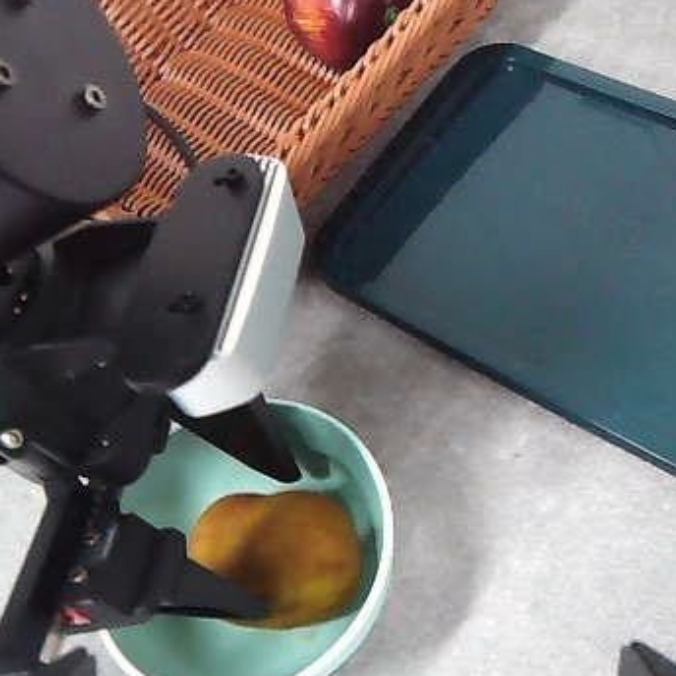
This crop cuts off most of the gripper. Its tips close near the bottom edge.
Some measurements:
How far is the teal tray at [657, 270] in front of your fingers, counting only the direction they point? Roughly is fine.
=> about 29 cm
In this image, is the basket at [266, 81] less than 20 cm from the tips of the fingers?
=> no
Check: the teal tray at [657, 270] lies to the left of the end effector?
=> no
